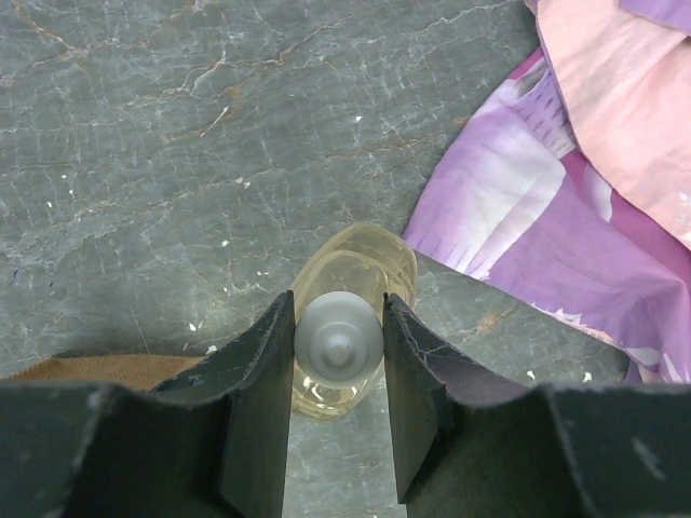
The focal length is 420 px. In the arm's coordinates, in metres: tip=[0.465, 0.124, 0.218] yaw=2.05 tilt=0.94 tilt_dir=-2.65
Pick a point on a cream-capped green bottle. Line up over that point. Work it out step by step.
Cream-capped green bottle: pixel (351, 331)
Spot straight below the gripper: (340, 307)
Error right in the image ~ 0.004 m
Error up in the image ~ -0.005 m
Image right, in the arm's axes = (cos(yaw), sin(yaw)) = (cos(2.05), sin(2.05)) = (-0.461, 0.887)
Image up, in the arm's axes = (-sin(yaw), cos(yaw)) = (-0.887, -0.461)
Move = error right * image right + error up * image up = 0.004 * (-0.461, 0.887) + (-0.005) * (-0.887, -0.461) = (0.003, 0.006) m
New position = tip + move = (0.465, 0.124) + (0.003, 0.006) = (0.468, 0.130) m
Length of the move = sqrt(0.003**2 + 0.006**2) = 0.007 m
Already lined up (within 0.02 m)? 0.007 < 0.02, so yes
